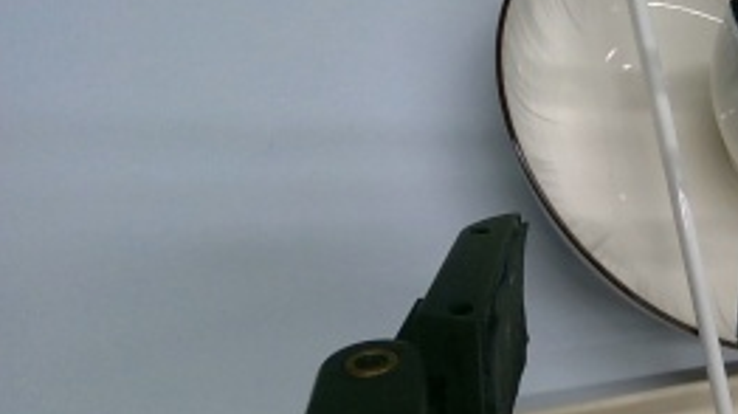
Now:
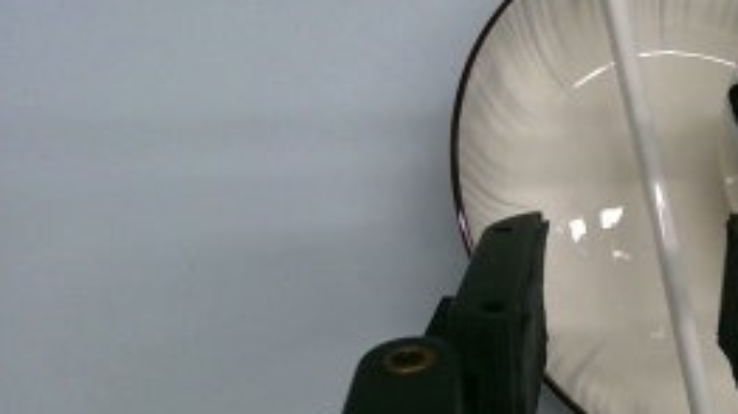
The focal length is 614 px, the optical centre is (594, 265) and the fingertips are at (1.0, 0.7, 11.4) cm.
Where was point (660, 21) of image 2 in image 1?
out of view
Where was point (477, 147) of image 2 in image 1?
[516, 65]
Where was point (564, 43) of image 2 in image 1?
out of view
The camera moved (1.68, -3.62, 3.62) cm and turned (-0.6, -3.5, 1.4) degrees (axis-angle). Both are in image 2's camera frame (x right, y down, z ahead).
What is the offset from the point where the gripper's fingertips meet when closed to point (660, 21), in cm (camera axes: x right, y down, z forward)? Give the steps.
Same point in image 1: out of view, so can't triangulate
Depth by eye ≈ 21.5 cm
Right of the camera = (x − centre x) × depth / focal length = (660 − 594) × 21.5 / 614 = 2.3 cm
Down from the camera = (y − centre y) × depth / focal length = (21 − 265) × 21.5 / 614 = -8.5 cm
Offset = (right, down, depth) − fingertips = (2.3, -8.5, 21.5) − (1.0, 0.7, 11.4) = (1.3, -9.2, 10.1) cm
Between the fingers? no
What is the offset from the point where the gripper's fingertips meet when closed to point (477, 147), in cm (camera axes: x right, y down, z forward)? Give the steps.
Same point in image 1: (516, 65)
Lens distortion: small
Corrected for the turn = (516, 65) rotated by (0.6, 3.5, -1.4) degrees = (549, 61)
Parallax in y = 61 − 147 = -86 px
Pixels from centre = 61 − 265 = -204 px
Depth = (focal length × move down − pixels from centre × move ahead) / parallax = (614 × (-3.62) − (-204) × 3.62) / (-86) = (-2222.68 − (-738.48)) / (-86) = -1484.2 / (-86) = 17.3 cm
Right of the camera = (x − centre x) × depth / focal length = (477 − 594) × 17.3 / 614 = -3.3 cm
Down from the camera = (y − centre y) × depth / focal length = (147 − 265) × 17.3 / 614 = -3.3 cm
Offset = (right, down, depth) − fingertips = (-3.3, -3.3, 17.3) − (1.0, 0.7, 11.4) = (-4.3, -4.0, 5.9) cm
Between the fingers? no
